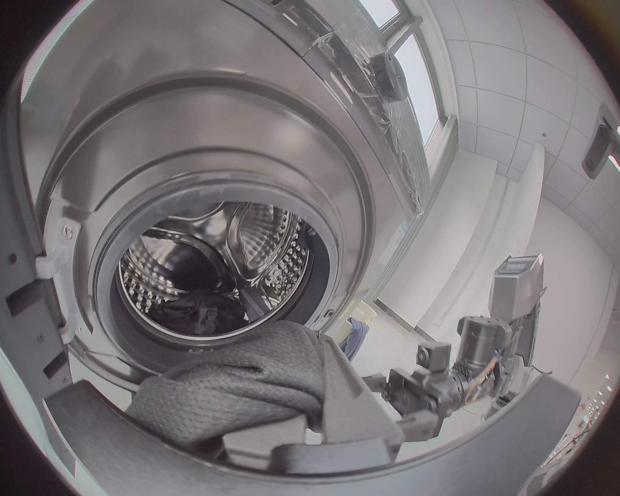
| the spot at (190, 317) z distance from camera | 0.286 m |
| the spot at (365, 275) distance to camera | 0.321 m |
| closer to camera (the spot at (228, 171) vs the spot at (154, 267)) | the spot at (228, 171) |
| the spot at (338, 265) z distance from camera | 0.252 m |
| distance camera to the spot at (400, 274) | 2.109 m |
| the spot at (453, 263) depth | 1.701 m |
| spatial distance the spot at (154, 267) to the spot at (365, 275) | 0.535 m |
